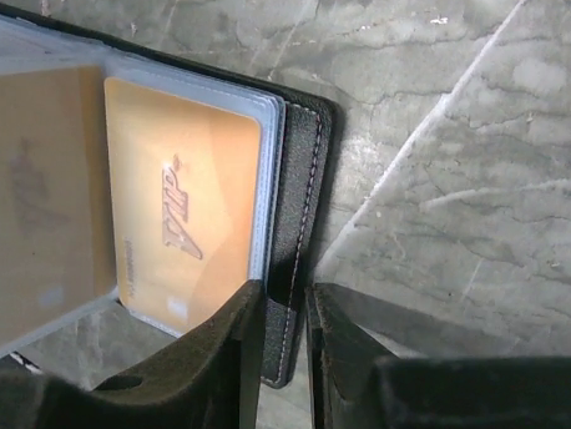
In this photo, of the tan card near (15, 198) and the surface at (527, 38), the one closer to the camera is the surface at (527, 38).
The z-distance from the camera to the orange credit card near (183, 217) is 15.1cm.
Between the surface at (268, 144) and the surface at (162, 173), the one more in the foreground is the surface at (268, 144).
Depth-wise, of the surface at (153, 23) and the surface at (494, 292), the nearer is the surface at (494, 292).
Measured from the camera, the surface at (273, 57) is 13.1cm away.
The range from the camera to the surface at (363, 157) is 12.8cm.
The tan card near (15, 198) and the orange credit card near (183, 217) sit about 4.7cm from each other.
